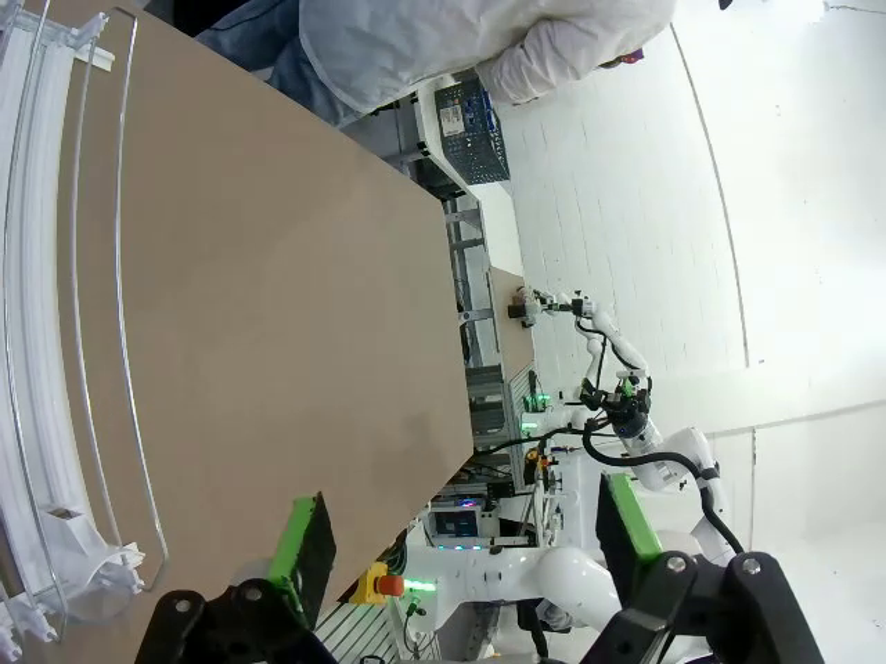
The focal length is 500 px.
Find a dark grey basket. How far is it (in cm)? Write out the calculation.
Pixel: (475, 152)
Opposite edges: (442, 142), (499, 126)
Span in pixels = sqrt((499 - 442)^2 + (142 - 126)^2) = 59 px
Actual span ≈ 15.0 cm
Distance from the camera = focal length * actual span / span in pixels = 500 * 15.0 / 59 = 127.1 cm
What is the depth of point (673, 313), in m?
3.850
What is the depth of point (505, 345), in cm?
261.9
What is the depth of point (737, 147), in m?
3.512
